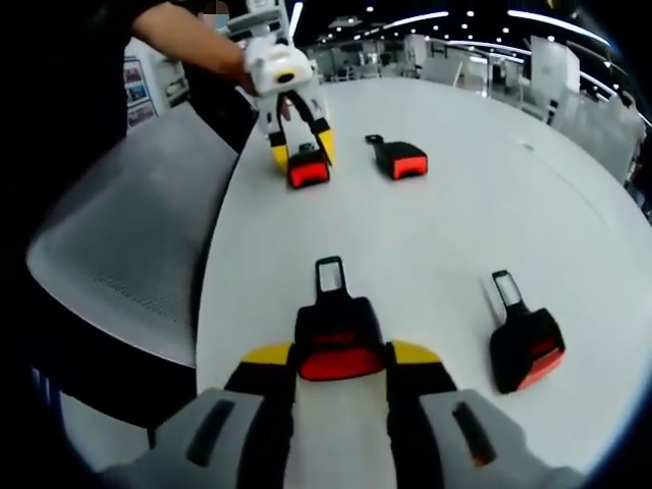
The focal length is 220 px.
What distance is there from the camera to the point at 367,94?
0.705 m

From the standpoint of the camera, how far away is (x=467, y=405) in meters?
0.045

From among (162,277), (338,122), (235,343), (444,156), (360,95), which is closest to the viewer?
(235,343)

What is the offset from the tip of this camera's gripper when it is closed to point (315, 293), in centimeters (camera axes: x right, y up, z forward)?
(-1.8, 2.9, 3.3)

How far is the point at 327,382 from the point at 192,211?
0.895ft

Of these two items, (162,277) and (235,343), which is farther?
(162,277)

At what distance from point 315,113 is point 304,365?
0.292 metres

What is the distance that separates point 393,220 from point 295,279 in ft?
0.341

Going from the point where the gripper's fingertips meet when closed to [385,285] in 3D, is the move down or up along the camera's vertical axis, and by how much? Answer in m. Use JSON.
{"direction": "up", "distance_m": 0.036}

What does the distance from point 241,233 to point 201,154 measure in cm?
22.7

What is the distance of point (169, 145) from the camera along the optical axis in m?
0.236

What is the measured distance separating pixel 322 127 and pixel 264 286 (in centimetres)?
22.1

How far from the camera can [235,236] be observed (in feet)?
0.726

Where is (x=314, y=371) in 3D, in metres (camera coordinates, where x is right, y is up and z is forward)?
(-0.011, -0.067, 0.105)

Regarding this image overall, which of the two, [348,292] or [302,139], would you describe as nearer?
[348,292]

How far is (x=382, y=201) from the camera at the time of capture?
0.216 m

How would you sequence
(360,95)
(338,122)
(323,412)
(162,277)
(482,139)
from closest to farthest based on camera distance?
(323,412) → (162,277) → (482,139) → (338,122) → (360,95)

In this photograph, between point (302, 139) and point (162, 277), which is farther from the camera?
point (302, 139)

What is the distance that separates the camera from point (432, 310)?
0.133m

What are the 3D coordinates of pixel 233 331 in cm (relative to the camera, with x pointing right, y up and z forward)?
(-7.8, -6.4, 14.6)

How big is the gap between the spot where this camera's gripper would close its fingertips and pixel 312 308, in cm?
3.1

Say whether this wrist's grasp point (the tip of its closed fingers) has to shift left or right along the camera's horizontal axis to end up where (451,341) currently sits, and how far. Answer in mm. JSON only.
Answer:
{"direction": "right", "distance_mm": 73}

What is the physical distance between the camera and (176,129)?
0.845 ft

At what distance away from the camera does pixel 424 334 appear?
0.123 m

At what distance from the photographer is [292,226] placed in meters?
0.213

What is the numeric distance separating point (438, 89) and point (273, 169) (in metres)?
1.050

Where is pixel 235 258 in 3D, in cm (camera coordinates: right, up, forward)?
(-9.8, -0.8, 19.9)
